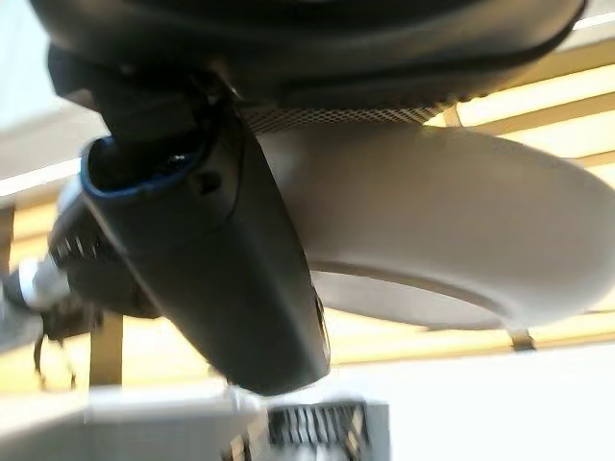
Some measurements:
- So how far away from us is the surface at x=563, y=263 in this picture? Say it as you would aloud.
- nine centimetres
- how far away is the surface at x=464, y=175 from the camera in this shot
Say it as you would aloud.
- nine centimetres
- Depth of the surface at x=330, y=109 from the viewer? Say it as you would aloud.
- seven centimetres
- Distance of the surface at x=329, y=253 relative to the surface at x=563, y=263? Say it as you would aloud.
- eight centimetres
